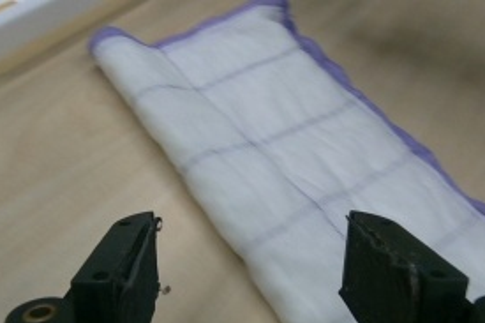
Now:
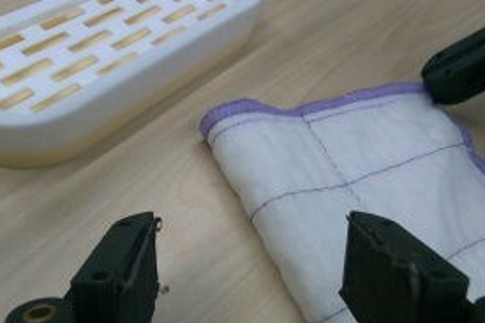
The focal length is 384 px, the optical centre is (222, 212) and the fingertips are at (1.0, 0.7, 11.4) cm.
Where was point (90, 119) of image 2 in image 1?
[6, 40]
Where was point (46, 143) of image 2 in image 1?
out of view
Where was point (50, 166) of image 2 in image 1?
out of view
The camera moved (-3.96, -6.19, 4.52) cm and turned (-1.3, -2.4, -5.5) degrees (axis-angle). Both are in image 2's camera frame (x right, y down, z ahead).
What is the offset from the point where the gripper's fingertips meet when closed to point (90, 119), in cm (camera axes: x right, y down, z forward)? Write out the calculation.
Same point in image 1: (6, 40)
Lens distortion: small
Corrected for the turn = (6, 40) rotated by (1.3, 2.4, 5.5) degrees = (42, 14)
Parallax in y = 14 - 119 = -105 px
Pixels from centre = 14 - 212 = -198 px
Depth = (focal length · move down - pixels from centre · move ahead) / parallax = (384 · (-6.19) - (-198) · 4.52) / (-105) = (-2376.96 - (-894.96)) / (-105) = -1482 / (-105) = 14.1 cm
Right of the camera = (x - centre x) · depth / focal length = (90 - 222) · 14.1 / 384 = -4.8 cm
Down from the camera = (y - centre y) · depth / focal length = (119 - 212) · 14.1 / 384 = -3.4 cm
Offset = (right, down, depth) - fingertips = (-4.8, -3.4, 14.1) - (1.0, 0.7, 11.4) = (-5.8, -4.1, 2.7) cm
Between the fingers? no
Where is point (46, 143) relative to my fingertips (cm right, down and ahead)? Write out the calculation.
Same point in image 1: out of view, so can't triangulate
Depth by eye ≈ 13.4 cm
Right of the camera = (x - centre x) · depth / focal length = (46 - 222) · 13.4 / 384 = -6.1 cm
Down from the camera = (y - centre y) · depth / focal length = (143 - 212) · 13.4 / 384 = -2.4 cm
Offset = (right, down, depth) - fingertips = (-6.1, -2.4, 13.4) - (1.0, 0.7, 11.4) = (-7.1, -3.1, 2.0) cm
Between the fingers? no
